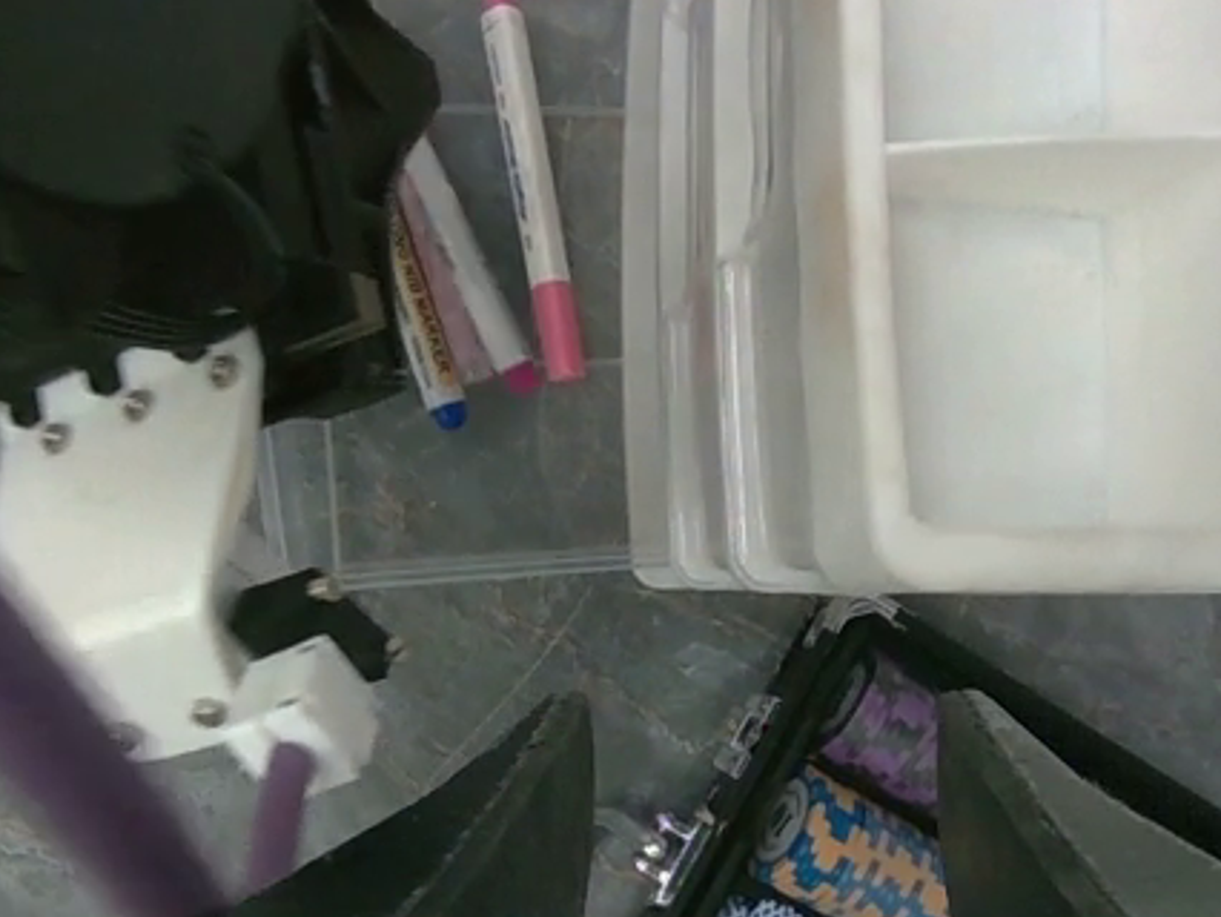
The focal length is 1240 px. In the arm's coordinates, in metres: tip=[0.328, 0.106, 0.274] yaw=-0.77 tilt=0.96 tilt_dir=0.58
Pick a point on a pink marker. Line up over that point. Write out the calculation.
Pink marker: at (503, 24)
Going straight down, the gripper lands at: (538, 658)
Gap right in the picture ≈ -0.015 m
Gap up in the picture ≈ 0.198 m
Picture right, in the arm's axes = (cos(yaw), sin(yaw)) = (cos(-0.77), sin(-0.77)) = (0.718, -0.696)
Picture up, in the arm's axes = (-sin(yaw), cos(yaw)) = (0.696, 0.718)
Move = gap right × picture right + gap up × picture up = -0.015 × (0.718, -0.696) + 0.198 × (0.696, 0.718) = (0.127, 0.153) m
New position = tip + move = (0.328, 0.106) + (0.127, 0.153) = (0.455, 0.259) m
Distance to move = √(0.127² + 0.153²) = 0.199 m
Already lined up (within 0.02 m)? 0.199 ≥ 0.02, so no
